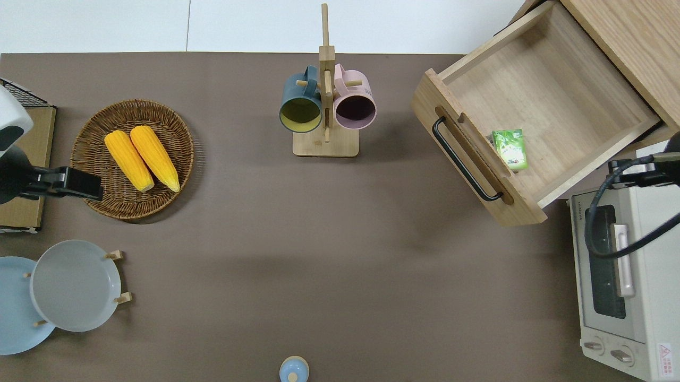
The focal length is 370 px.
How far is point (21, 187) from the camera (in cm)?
40.9
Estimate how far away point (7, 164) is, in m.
0.387
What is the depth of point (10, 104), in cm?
35.3
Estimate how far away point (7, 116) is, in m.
0.348
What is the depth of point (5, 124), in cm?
34.7
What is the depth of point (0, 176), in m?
0.380
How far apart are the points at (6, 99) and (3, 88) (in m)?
0.018
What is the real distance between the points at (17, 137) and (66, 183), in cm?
8.2
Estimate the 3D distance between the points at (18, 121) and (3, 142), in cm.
2.7
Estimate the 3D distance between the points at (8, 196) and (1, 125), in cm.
9.9
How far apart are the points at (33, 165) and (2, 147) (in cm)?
9.9
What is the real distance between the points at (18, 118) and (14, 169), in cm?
7.7
